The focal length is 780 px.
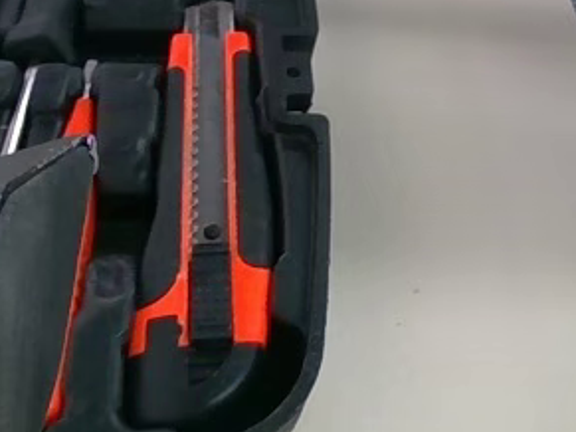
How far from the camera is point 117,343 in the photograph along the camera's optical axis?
21.4cm

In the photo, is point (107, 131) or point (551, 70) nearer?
point (107, 131)

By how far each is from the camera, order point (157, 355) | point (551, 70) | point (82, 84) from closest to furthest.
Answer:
1. point (157, 355)
2. point (82, 84)
3. point (551, 70)

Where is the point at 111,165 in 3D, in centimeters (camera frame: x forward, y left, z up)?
(24.2, 5.4, 1.6)

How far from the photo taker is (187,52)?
0.882ft

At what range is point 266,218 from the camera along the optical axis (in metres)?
0.24

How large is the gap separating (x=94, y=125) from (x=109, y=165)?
0.02 meters

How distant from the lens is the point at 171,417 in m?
0.21

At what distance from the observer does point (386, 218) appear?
267 millimetres

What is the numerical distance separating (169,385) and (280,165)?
0.244 ft

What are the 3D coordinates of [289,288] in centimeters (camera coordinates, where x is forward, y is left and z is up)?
(22.4, -0.1, -2.0)

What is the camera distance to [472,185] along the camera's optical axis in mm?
276

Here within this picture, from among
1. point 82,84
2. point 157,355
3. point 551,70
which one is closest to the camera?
point 157,355

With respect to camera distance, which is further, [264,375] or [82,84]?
[82,84]

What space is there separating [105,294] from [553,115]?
0.18 meters

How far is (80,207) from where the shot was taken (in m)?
0.10

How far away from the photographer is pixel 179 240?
232 mm

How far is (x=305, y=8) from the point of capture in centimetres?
27.7

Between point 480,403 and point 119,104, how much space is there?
14.4 centimetres

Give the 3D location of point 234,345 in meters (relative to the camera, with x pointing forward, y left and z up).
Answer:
(0.216, 0.014, -0.034)

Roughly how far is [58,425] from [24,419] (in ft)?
0.42

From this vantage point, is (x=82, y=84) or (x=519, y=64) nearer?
(x=82, y=84)

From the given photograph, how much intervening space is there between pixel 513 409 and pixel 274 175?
0.324 ft
